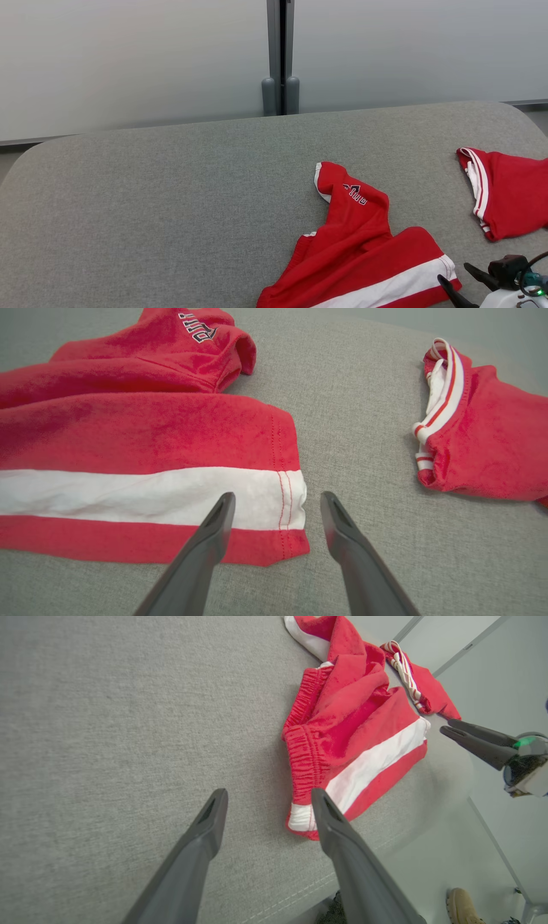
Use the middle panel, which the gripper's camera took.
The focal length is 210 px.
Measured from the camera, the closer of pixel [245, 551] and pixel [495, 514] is pixel [245, 551].
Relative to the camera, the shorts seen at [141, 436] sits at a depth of 5.1 inches.
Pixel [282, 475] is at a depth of 5.0 inches.
